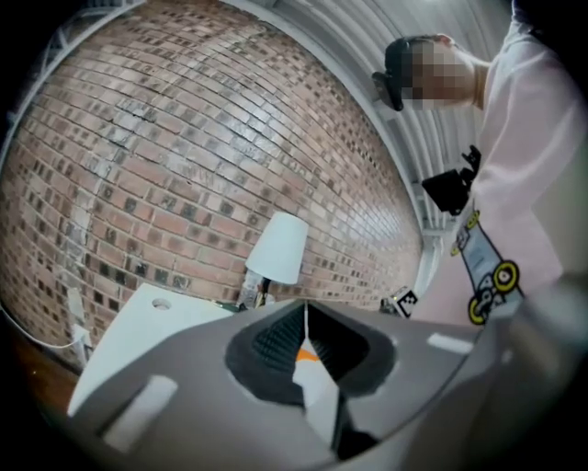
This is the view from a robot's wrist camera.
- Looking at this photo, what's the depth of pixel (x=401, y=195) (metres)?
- Around 1.447 metres.
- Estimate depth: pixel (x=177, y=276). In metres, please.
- Maybe 0.380 metres.
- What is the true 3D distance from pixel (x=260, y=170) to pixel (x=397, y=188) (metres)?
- ~1.588 metres
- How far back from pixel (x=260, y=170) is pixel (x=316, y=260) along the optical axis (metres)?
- by 0.213 metres
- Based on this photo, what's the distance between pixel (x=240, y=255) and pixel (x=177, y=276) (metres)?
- Approximately 0.238 metres.
